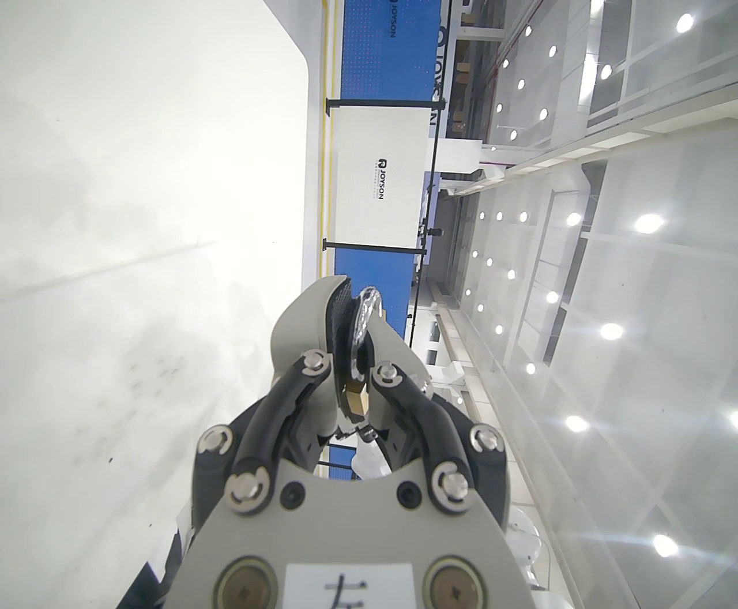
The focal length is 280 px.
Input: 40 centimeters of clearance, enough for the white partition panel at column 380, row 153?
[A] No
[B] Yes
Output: A
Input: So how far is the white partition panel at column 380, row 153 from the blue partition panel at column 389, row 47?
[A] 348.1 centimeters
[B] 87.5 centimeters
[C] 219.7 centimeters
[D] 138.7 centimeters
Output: B
